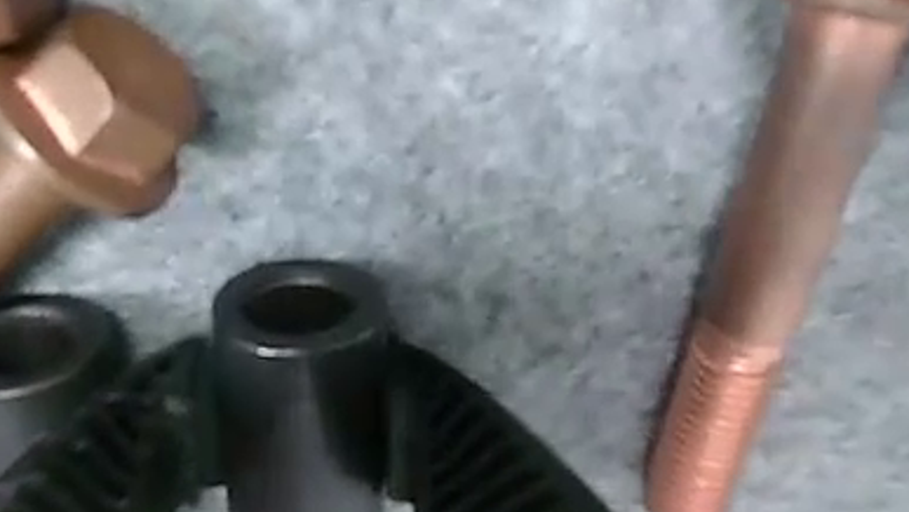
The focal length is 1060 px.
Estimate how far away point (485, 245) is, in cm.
11.3
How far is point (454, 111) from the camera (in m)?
0.106
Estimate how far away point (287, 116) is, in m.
0.108
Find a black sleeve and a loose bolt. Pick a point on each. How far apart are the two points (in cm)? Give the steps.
Black sleeve: at (304, 468), depth ~ 10.6 cm
Loose bolt: at (820, 151), depth ~ 9.6 cm
Offset across the image ~ 5.6 cm
Depth offset = 10.6 - 9.6 = 1.0 cm
Total distance = sqrt(offset across the image**2 + depth offset**2) = sqrt(5.6**2 + 1.0**2) = 5.7 cm
